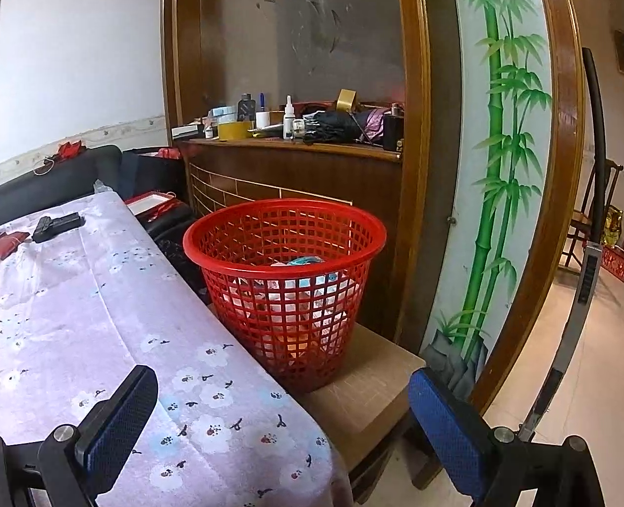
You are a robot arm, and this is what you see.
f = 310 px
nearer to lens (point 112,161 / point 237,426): point 237,426
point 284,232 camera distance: 0.412 m
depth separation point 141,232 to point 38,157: 0.743 m
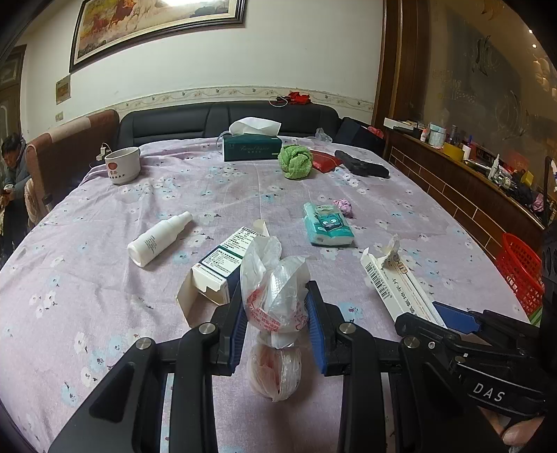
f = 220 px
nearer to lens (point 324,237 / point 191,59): point 324,237
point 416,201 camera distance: 0.411 m
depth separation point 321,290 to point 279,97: 1.255 m
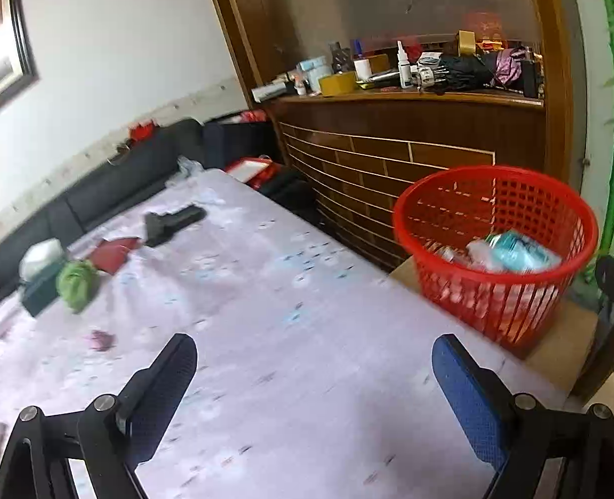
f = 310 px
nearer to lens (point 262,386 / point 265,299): point 262,386
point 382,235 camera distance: 0.905 m
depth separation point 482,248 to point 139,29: 0.928 m
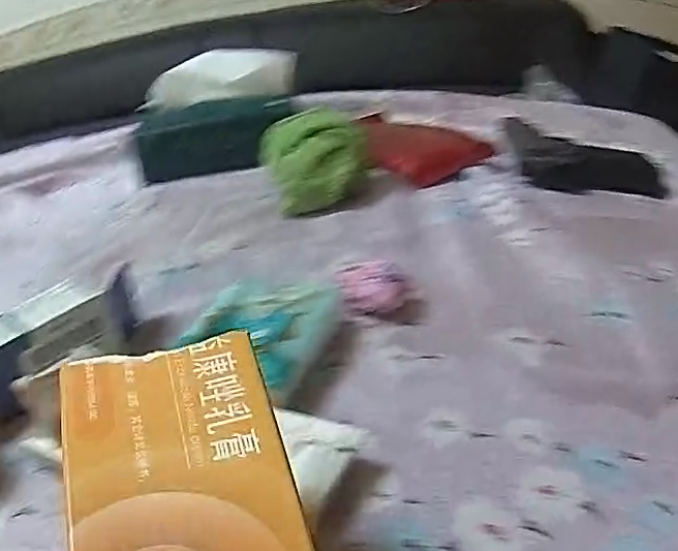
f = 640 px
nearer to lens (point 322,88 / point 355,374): point 355,374
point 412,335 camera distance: 0.277 m
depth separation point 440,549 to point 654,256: 0.174 m
